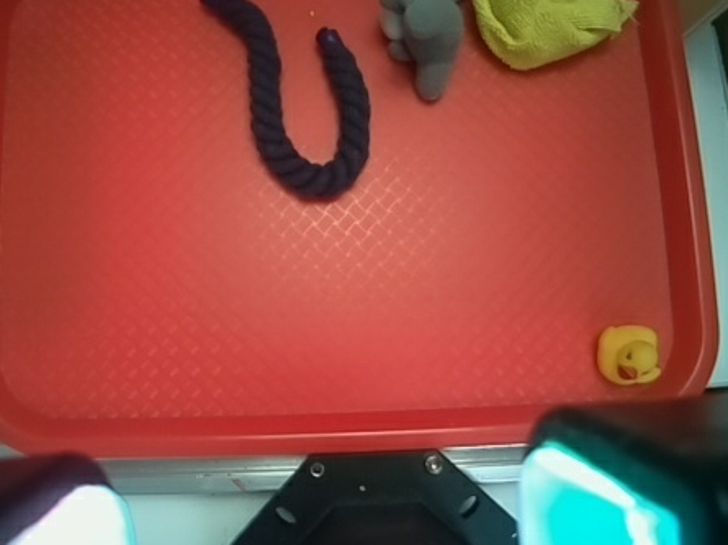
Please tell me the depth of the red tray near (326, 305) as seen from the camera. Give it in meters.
The red tray near (326, 305) sits about 0.313 m away.
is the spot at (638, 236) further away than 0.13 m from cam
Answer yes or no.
Yes
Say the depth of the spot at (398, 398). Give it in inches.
It's about 12.1 in away.
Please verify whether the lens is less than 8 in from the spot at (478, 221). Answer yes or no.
No
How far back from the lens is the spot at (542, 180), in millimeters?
Depth: 332 mm.
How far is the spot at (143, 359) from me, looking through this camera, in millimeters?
Its depth is about 301 mm.
